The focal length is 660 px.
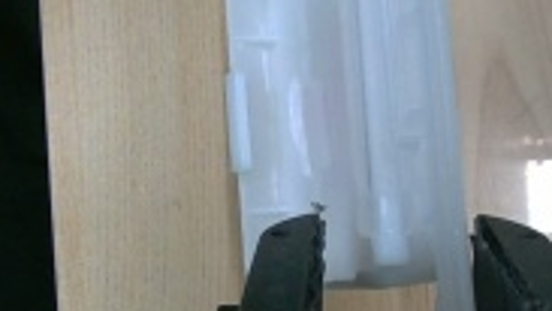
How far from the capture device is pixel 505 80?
0.584 feet

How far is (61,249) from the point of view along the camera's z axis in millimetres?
191

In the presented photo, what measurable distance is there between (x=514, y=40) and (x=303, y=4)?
0.09m

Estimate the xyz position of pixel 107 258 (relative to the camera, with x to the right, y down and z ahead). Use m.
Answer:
(-0.047, 0.029, 0.188)

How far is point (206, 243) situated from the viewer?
184 millimetres

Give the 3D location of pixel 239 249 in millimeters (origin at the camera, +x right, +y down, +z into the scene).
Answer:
(-10, 26, 183)

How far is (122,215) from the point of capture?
0.19 m

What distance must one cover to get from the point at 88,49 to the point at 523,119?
0.12m

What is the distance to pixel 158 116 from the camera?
192 millimetres

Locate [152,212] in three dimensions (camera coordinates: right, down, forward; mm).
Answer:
(-34, 16, 188)

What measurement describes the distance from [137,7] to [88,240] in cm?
6.8

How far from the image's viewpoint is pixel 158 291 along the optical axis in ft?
0.60

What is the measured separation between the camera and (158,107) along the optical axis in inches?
7.59

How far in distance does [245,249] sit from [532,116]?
0.09m

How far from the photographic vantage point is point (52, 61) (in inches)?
7.85

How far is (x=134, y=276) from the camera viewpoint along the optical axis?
0.610 ft
